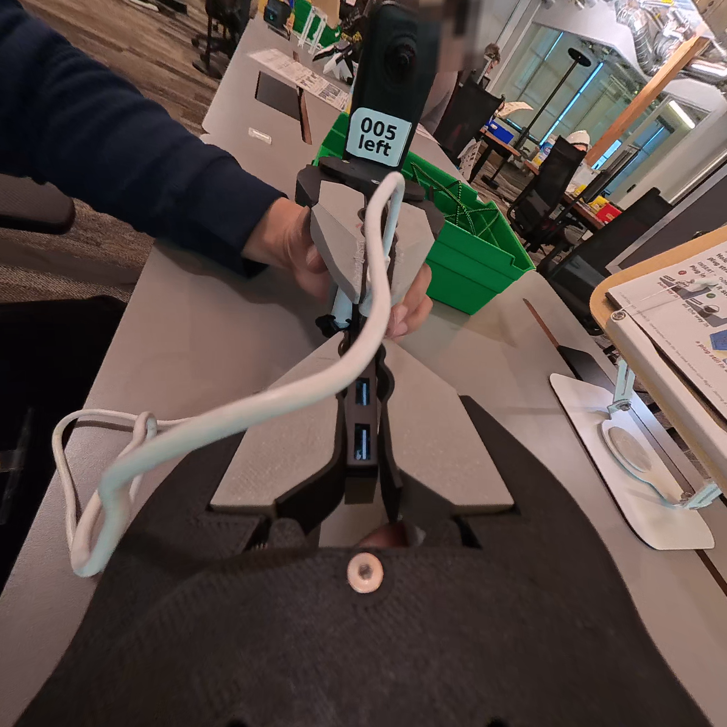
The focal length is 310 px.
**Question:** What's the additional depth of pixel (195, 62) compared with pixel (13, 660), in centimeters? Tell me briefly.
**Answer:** Around 266.1 centimetres, I think.

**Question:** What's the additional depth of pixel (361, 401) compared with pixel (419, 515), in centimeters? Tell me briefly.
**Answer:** Around 3.7 centimetres, I think.

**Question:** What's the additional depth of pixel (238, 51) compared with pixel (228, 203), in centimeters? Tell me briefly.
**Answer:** Around 53.7 centimetres, I think.

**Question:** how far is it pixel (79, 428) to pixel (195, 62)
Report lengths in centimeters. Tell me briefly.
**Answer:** Roughly 404.9 centimetres in a straight line.

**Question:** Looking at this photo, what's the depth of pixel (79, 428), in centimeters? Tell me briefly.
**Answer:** Somewhere near 16.7 centimetres.

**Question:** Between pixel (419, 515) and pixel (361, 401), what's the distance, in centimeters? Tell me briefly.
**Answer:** Roughly 4.5 centimetres.

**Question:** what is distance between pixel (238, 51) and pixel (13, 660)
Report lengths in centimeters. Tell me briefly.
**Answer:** Approximately 115.6 centimetres.

